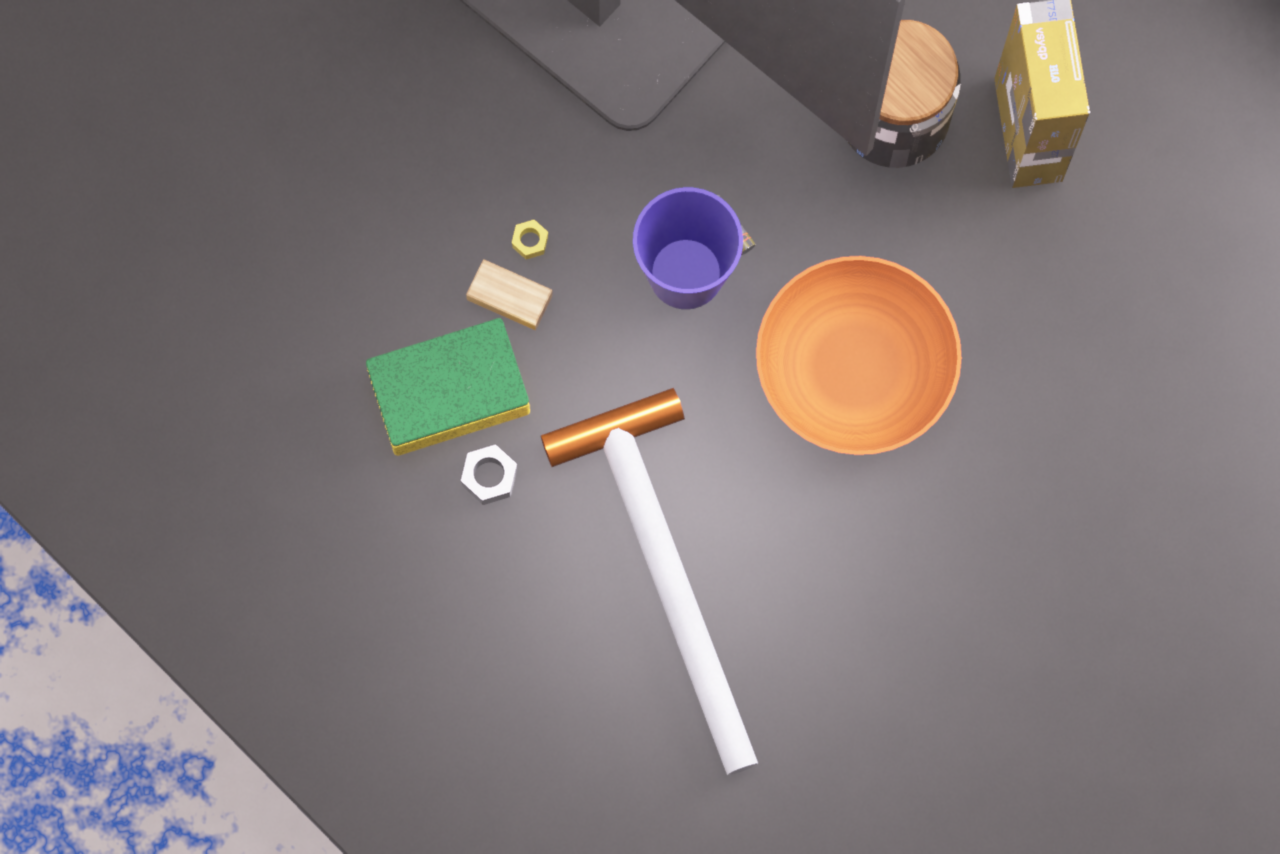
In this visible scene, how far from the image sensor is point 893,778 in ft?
9.03

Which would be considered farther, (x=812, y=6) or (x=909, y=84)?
(x=909, y=84)

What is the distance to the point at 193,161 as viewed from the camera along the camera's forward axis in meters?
2.87

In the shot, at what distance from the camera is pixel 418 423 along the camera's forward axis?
2.78 m

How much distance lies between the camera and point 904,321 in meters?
2.83

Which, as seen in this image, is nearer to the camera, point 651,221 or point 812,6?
point 812,6

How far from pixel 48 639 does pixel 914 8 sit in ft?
4.27

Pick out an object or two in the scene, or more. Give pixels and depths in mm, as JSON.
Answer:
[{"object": "jar", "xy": [916, 98], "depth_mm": 2759}, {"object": "cup", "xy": [687, 246], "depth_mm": 2847}]

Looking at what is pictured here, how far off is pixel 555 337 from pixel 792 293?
190 mm

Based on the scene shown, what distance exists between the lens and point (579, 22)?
2.88 metres

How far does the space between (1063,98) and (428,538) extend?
23.34 inches

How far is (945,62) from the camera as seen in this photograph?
2765mm

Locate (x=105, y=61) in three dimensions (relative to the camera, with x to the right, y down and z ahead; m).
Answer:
(-0.428, -0.293, 2.885)

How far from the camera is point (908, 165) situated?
285.8 centimetres

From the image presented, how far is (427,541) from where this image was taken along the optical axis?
2795mm

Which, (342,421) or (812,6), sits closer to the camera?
(812,6)

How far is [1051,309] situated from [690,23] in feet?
1.21

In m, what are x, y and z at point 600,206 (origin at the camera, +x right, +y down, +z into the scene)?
(-0.031, -0.175, 2.858)
